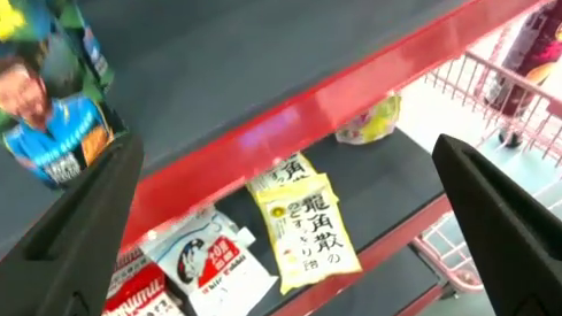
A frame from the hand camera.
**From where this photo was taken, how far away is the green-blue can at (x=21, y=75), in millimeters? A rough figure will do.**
Approximately 176 millimeters.

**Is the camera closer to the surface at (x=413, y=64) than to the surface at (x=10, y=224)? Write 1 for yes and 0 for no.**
0

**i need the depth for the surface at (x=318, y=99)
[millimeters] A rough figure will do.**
Approximately 295 millimeters.

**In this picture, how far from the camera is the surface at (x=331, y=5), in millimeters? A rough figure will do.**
Approximately 350 millimeters.

